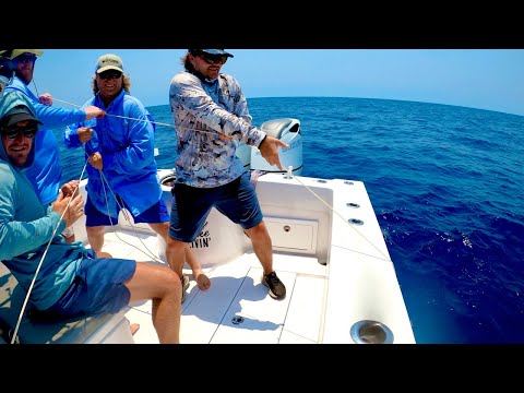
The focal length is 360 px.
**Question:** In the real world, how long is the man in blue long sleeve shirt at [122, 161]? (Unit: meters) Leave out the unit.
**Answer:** 1.81

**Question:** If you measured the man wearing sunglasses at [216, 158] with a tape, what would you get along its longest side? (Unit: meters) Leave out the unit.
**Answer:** 1.66

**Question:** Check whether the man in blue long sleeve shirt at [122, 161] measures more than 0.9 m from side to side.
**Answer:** Nope

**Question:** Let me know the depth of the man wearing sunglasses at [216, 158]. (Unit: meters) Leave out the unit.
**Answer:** 2.34

